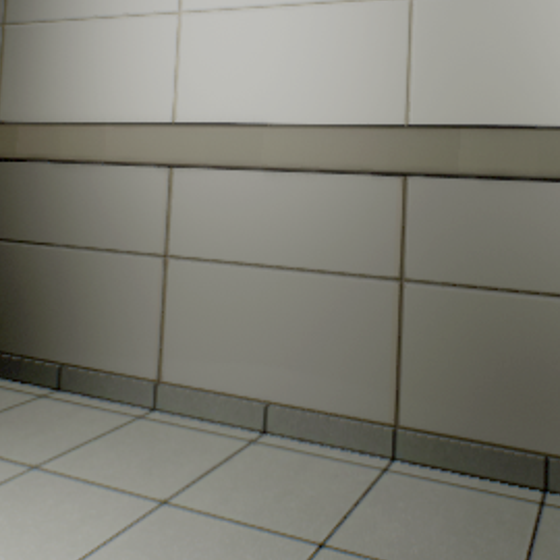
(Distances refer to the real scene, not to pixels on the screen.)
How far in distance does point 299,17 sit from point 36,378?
1.94 m

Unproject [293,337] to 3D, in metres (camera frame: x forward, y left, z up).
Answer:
(2.57, -0.06, -0.19)

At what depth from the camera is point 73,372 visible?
306 cm

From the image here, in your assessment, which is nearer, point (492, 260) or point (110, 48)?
point (492, 260)

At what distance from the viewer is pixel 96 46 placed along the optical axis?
9.36 feet

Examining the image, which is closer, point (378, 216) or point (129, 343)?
point (378, 216)

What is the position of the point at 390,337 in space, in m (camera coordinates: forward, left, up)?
(2.38, -0.40, -0.18)

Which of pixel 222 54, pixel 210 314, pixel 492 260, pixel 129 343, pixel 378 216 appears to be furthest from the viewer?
pixel 129 343

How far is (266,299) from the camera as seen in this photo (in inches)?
102

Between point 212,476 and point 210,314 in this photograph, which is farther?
point 210,314

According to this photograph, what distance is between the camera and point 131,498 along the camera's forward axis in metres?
2.17

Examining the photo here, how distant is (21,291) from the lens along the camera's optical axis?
319 cm

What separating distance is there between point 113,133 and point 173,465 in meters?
1.31

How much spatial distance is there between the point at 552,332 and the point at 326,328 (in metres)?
0.79

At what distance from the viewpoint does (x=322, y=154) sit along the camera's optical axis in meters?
2.36

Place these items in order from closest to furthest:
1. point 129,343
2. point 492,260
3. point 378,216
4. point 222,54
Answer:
1. point 492,260
2. point 378,216
3. point 222,54
4. point 129,343

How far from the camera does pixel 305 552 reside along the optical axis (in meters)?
1.88

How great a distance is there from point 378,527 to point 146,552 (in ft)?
2.01

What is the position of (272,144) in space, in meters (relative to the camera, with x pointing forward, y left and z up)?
(2.45, 0.02, 0.52)

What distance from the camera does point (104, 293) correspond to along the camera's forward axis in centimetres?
297

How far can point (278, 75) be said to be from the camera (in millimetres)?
2458

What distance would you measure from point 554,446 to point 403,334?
1.91 feet

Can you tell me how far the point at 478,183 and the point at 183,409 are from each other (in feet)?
4.78
